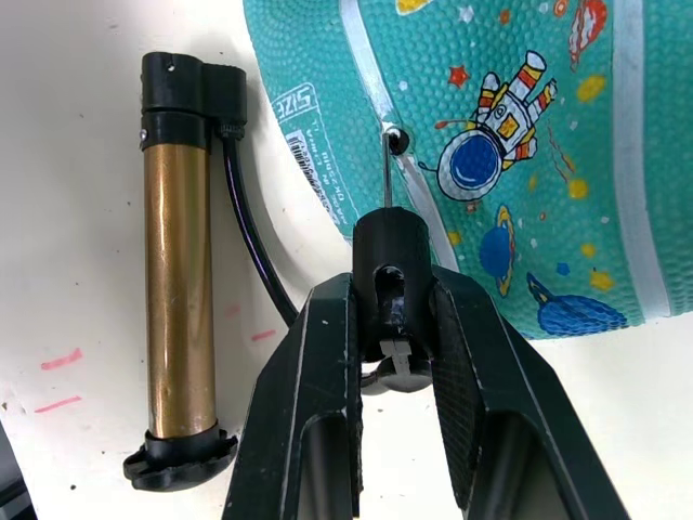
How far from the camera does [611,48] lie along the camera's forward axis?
0.088 meters

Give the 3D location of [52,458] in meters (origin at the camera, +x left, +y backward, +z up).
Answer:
(0.146, -0.206, -0.100)

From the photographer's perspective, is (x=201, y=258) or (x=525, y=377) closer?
(x=525, y=377)

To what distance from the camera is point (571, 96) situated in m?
0.097

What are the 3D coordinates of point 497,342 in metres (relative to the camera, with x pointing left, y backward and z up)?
(-0.025, -0.070, -0.014)

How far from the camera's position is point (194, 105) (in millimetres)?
182

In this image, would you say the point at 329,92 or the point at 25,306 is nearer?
the point at 329,92

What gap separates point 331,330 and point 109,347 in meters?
0.177

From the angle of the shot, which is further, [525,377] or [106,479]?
[106,479]

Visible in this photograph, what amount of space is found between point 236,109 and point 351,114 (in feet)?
0.307

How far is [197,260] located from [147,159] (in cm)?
4.8

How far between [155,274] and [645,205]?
17.4 cm

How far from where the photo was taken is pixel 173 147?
0.584 feet

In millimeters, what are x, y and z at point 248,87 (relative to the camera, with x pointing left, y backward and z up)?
(48, -203, 82)

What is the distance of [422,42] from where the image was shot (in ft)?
0.352

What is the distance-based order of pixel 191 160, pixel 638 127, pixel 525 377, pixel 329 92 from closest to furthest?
pixel 525 377, pixel 638 127, pixel 329 92, pixel 191 160

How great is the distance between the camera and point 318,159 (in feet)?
0.424

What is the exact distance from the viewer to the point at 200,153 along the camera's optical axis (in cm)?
18.5

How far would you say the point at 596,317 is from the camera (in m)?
0.101

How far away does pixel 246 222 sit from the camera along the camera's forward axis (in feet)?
0.643

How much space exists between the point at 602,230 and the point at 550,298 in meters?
0.021

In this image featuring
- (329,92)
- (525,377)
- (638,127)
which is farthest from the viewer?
(329,92)
